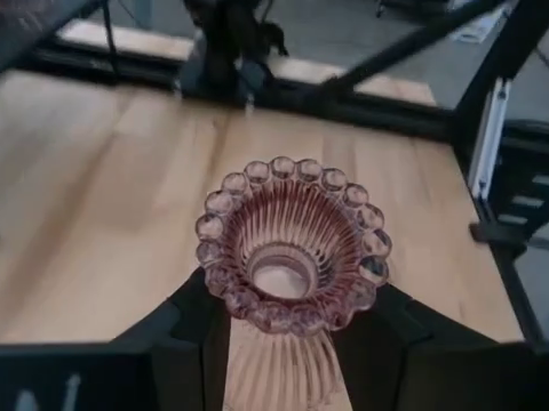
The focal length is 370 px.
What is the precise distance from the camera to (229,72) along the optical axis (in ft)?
1.745

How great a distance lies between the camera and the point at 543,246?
1.731 m

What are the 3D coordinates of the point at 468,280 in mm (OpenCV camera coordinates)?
(202, 79, 401)

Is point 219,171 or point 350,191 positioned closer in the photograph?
point 350,191

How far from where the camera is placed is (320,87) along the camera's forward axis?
1.785 ft

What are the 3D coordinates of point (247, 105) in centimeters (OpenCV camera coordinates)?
(-4.1, -14.7, 54.5)

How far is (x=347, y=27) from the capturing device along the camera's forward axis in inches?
133.54

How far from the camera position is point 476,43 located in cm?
358.2

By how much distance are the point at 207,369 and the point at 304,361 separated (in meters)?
0.269

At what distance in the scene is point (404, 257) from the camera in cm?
40.7

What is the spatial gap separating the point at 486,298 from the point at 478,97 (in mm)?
282

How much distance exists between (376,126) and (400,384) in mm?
547

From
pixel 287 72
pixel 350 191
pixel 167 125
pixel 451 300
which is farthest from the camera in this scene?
pixel 287 72

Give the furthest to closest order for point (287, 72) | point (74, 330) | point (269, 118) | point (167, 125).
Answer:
1. point (287, 72)
2. point (269, 118)
3. point (167, 125)
4. point (74, 330)

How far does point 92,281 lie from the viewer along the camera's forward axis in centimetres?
32.3

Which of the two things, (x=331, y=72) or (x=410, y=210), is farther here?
(x=331, y=72)

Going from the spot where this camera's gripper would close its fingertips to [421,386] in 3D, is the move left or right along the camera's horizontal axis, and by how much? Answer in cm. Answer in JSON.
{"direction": "right", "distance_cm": 2.1}

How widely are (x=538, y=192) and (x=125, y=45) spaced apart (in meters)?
0.724

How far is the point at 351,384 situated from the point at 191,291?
4.2cm

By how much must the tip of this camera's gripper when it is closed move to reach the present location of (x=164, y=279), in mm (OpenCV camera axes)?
(-105, 49, 228)

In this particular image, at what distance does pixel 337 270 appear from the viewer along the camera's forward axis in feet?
0.245

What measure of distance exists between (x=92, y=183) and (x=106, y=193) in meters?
0.025

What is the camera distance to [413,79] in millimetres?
2829

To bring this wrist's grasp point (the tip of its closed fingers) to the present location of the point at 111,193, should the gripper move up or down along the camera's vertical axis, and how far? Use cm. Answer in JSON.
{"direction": "up", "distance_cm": 3.4}

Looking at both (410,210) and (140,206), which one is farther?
(410,210)

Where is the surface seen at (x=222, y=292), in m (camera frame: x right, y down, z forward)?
(-0.010, 0.017, 0.073)

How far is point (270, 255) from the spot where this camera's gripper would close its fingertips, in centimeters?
2.8
